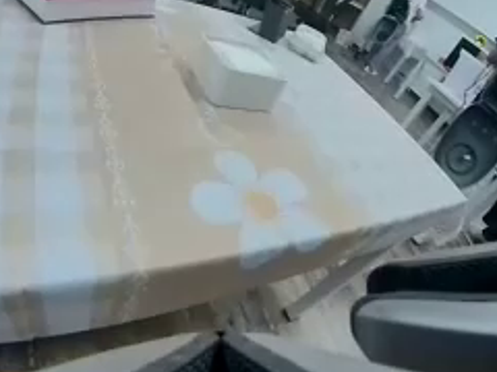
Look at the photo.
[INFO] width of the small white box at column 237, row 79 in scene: 13.7 cm
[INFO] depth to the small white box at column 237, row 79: 43.7 cm
